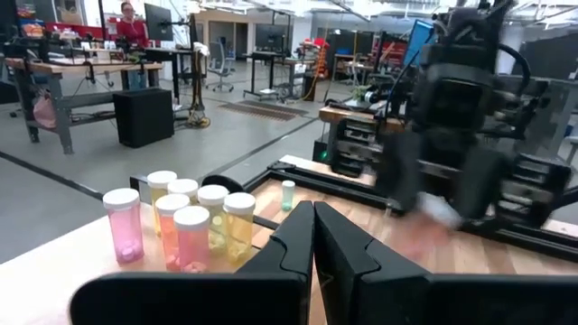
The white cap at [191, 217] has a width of 0.025m.
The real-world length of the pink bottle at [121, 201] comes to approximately 0.066m.
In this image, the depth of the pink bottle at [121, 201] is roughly 0.239m.
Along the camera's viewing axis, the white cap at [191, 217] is 0.226m out.
